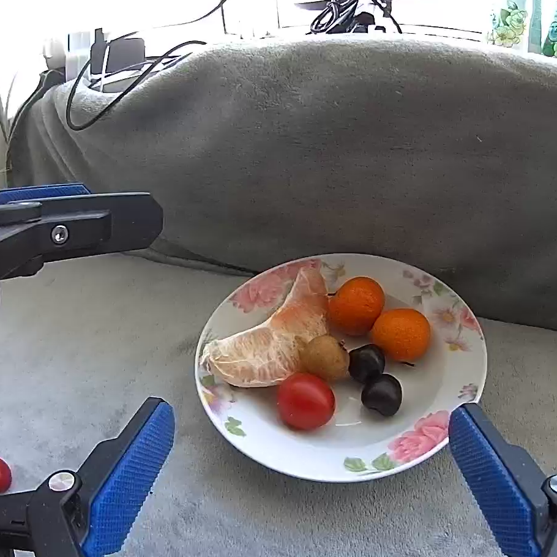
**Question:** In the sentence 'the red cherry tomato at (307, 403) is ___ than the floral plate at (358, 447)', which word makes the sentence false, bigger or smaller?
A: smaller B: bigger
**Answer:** B

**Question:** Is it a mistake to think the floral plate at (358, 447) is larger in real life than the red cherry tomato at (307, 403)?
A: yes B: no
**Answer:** B

